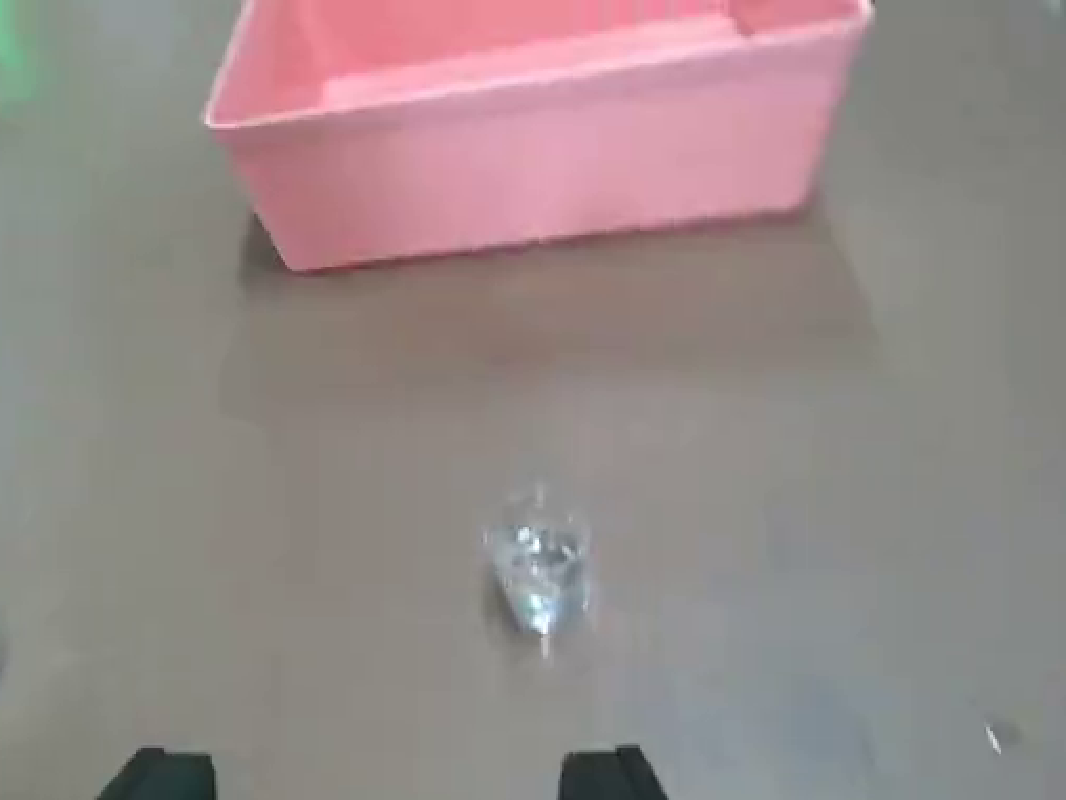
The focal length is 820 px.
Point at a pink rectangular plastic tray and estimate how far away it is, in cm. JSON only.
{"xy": [389, 127], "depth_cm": 40.0}
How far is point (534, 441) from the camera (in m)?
0.39
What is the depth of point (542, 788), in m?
0.30
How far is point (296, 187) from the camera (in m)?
0.43
